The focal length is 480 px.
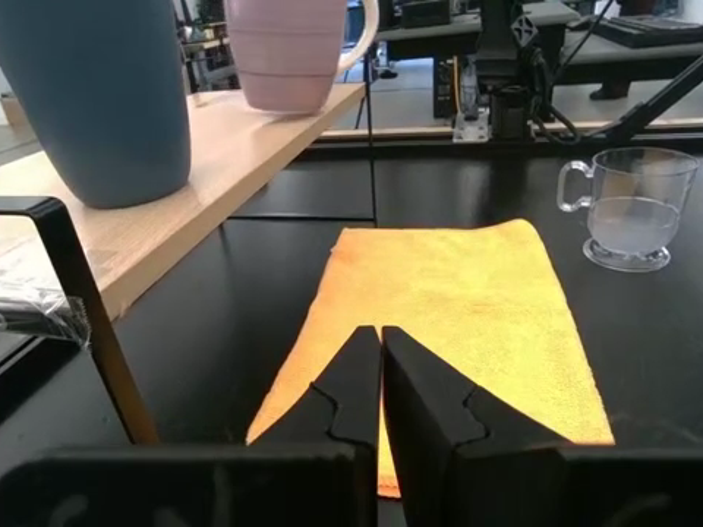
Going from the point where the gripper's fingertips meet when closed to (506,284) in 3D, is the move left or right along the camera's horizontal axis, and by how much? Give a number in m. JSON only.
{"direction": "right", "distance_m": 0.116}

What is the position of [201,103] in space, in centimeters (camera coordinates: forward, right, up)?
(43.9, -14.1, 15.0)

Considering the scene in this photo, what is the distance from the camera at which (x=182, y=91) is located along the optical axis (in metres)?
0.22

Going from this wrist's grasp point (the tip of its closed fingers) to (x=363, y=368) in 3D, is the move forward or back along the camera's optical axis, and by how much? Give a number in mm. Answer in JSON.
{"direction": "back", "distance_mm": 28}

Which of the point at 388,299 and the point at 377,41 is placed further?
the point at 377,41

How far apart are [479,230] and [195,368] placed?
11.47 inches

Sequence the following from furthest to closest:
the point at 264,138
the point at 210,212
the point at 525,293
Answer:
the point at 525,293 > the point at 264,138 > the point at 210,212

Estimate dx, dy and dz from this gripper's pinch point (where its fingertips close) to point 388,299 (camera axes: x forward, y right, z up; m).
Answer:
(0.268, 0.023, -0.008)

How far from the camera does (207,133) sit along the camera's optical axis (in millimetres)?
325

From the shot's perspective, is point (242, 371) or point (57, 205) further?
point (242, 371)

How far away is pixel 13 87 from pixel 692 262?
1.534ft

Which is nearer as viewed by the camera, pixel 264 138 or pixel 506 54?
pixel 264 138

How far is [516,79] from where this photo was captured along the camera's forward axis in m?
0.67

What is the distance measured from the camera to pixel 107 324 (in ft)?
0.47

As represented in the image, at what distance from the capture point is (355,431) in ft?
0.20

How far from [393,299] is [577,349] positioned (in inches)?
5.31

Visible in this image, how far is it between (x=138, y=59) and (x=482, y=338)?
10.26 inches

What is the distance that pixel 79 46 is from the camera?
0.17 metres

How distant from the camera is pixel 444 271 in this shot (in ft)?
1.33

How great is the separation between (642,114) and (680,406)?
50.7 cm

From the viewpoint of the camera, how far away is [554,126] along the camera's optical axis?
709 millimetres

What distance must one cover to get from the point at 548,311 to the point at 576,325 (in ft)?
0.07

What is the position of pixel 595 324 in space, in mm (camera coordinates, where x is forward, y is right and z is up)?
(335, 170, -43)

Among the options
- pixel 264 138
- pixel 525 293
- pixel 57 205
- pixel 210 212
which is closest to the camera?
pixel 57 205

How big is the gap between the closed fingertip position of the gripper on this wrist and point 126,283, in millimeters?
97

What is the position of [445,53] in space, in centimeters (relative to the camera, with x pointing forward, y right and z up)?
(107.8, 21.2, 47.5)

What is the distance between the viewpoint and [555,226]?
1.545ft
